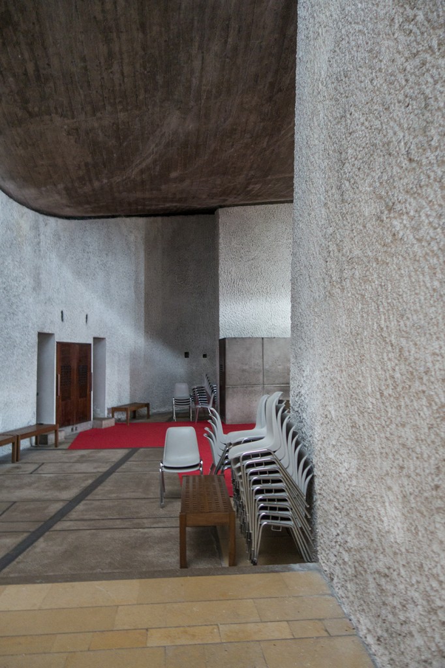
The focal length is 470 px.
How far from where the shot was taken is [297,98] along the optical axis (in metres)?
3.52

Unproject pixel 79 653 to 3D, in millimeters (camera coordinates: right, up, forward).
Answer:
(-522, -1163, 1717)

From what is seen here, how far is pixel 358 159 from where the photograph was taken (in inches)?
74.2

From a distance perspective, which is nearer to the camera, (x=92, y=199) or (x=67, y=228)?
(x=92, y=199)

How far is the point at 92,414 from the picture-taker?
977 centimetres

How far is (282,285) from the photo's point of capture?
9570 millimetres

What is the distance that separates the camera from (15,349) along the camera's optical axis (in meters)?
7.00

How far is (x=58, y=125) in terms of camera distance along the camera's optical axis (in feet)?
17.6

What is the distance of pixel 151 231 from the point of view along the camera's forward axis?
1184 centimetres

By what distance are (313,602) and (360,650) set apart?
1.25ft

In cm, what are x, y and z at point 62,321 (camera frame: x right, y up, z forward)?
(-287, 23, 843)

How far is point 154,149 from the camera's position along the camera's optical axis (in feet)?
20.0

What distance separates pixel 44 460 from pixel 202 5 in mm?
5690

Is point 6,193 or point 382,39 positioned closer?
point 382,39

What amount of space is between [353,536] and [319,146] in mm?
2042

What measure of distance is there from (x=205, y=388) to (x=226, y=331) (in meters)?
2.06

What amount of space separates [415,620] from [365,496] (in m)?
0.49

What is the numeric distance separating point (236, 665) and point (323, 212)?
209cm

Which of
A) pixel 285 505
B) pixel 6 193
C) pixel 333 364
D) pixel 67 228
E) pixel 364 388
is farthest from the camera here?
pixel 67 228

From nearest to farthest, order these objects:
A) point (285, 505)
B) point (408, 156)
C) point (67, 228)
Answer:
point (408, 156) < point (285, 505) < point (67, 228)

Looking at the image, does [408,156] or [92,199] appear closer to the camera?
[408,156]

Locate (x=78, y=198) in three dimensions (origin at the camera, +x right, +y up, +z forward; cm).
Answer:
(-219, 206, 717)

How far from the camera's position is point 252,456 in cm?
401
